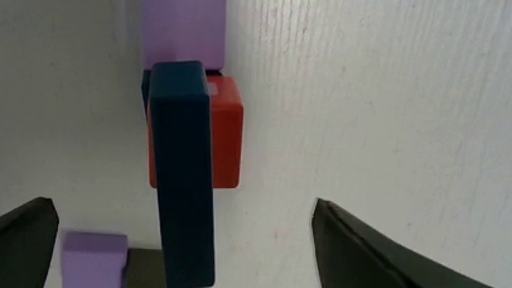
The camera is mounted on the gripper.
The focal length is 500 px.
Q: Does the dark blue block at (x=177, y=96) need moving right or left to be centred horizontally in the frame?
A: right
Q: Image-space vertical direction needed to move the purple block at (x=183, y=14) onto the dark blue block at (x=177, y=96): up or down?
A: down
